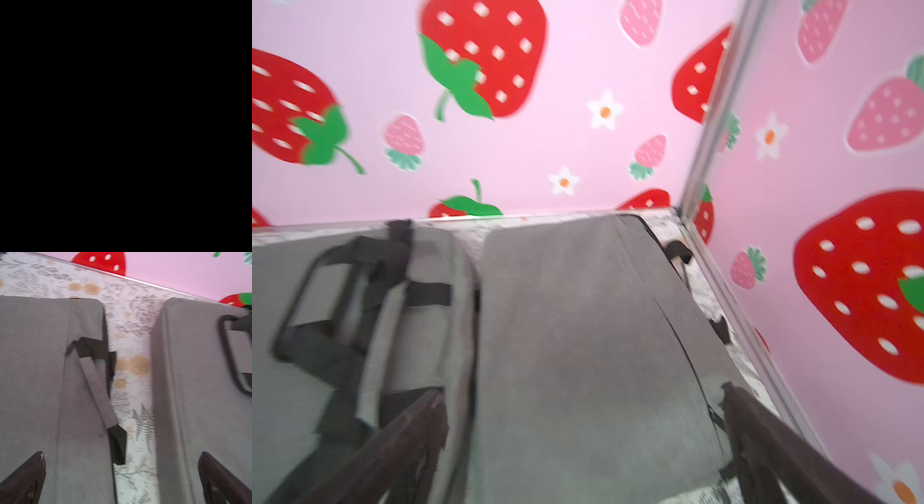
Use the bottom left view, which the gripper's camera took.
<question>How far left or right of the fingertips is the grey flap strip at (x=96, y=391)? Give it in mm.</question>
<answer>Something like 44 millimeters to the left.</answer>
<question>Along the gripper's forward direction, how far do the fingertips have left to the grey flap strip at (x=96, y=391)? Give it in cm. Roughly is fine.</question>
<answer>Approx. 13 centimeters.</answer>
